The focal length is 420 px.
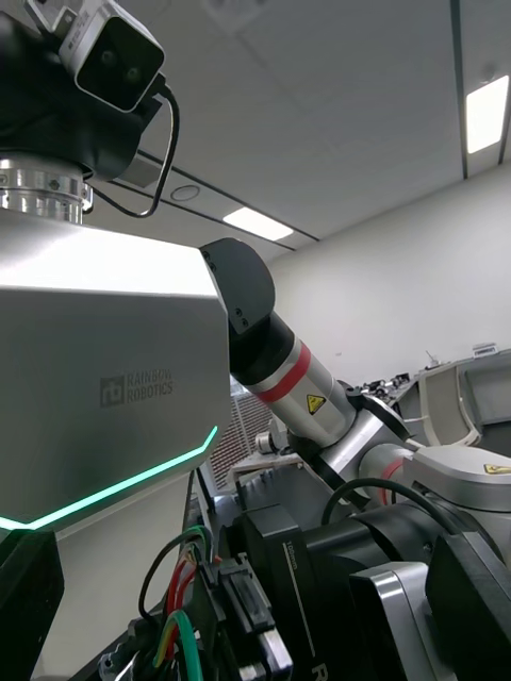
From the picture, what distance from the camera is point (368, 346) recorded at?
218.77 inches

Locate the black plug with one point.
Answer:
(243, 605)

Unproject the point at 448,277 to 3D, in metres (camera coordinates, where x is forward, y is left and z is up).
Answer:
(5.048, -2.413, 0.783)

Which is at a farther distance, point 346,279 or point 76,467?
point 346,279

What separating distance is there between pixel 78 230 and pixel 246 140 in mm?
3037

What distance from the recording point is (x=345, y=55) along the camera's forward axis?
2.34m

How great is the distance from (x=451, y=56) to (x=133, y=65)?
10.531 feet

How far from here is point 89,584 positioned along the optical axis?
0.23 meters

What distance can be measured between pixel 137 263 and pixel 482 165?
5.52 m

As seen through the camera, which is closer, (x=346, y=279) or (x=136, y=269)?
(x=136, y=269)

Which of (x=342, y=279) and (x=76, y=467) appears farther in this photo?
(x=342, y=279)

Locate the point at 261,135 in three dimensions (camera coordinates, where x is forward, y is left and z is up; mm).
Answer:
(2940, -83, 1456)

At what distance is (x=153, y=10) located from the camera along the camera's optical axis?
173.0cm

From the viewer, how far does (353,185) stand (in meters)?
4.31

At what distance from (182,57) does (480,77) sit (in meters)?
2.26

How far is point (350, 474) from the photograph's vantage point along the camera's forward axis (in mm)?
503

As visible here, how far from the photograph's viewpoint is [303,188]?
4.04 meters

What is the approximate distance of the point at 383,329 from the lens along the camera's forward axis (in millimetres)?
5456
